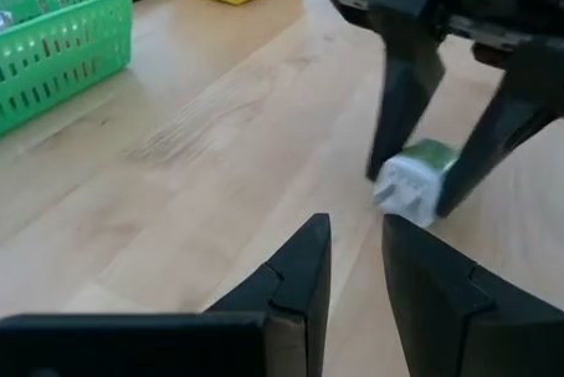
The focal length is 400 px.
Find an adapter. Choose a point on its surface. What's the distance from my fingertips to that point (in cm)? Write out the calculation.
Where the fingertips would meet: pixel (354, 228), depth ≈ 11.0 cm
Adapter: pixel (415, 179), depth ≈ 16.8 cm
Forward = object depth - fingertip depth = 16.8 - 11.0 = 5.8 cm
Right of the fingertips ≈ 3.1 cm
Down from the fingertips ≈ -1.0 cm
Total distance = sqrt(forward^2 + right^2 + down^2) = sqrt(5.8^2 + 3.1^2 + (-1.0)^2) = 6.7 cm
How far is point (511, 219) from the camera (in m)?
0.198
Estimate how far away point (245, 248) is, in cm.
17.7
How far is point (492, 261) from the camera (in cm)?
17.8
